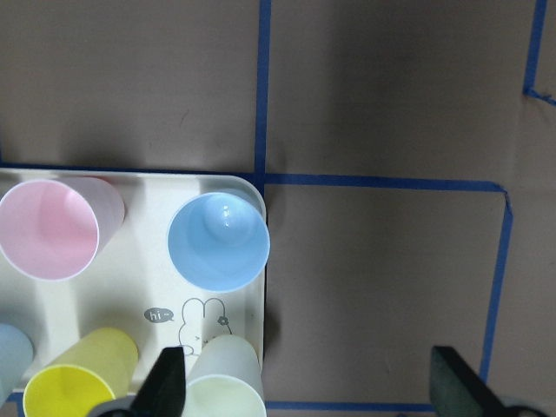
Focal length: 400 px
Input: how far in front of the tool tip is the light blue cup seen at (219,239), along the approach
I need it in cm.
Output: 19.8
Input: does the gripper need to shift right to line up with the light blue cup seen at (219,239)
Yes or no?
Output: No
